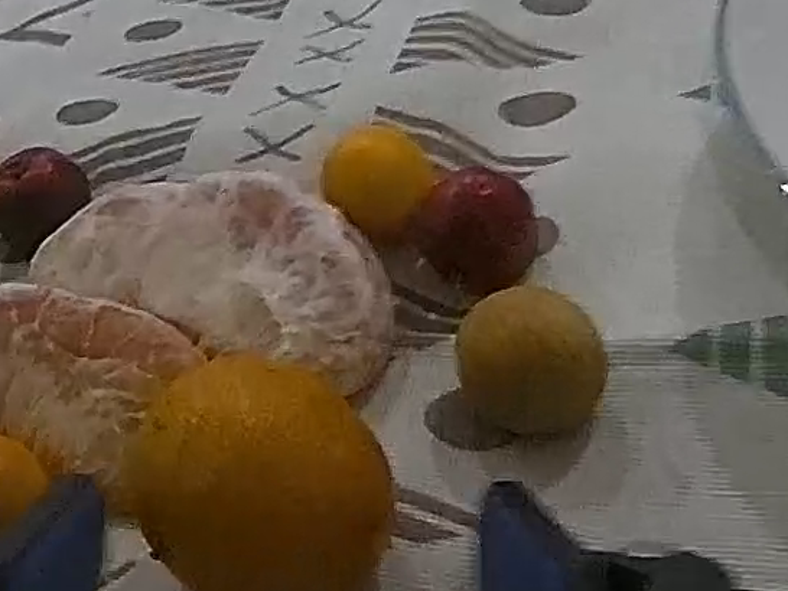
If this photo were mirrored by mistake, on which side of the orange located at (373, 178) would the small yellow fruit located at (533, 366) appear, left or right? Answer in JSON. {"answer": "left"}
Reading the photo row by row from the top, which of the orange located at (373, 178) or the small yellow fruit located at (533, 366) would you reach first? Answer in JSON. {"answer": "the orange"}
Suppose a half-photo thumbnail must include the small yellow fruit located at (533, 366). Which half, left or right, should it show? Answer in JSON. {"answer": "right"}
